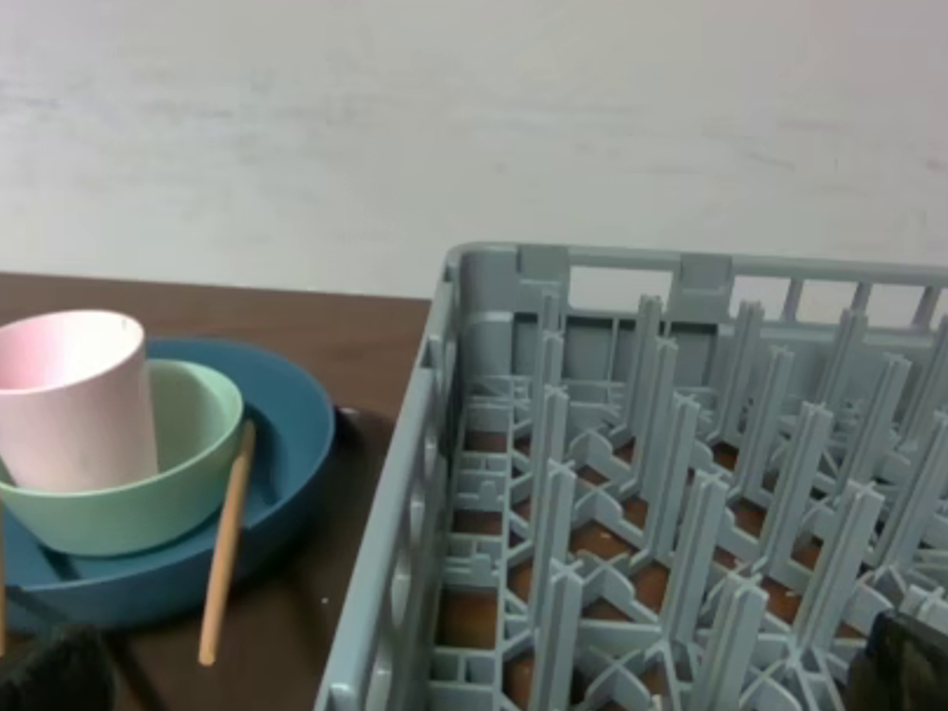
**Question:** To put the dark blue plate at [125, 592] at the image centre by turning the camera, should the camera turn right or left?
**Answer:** Left

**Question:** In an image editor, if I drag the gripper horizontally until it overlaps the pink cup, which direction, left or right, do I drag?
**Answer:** Left

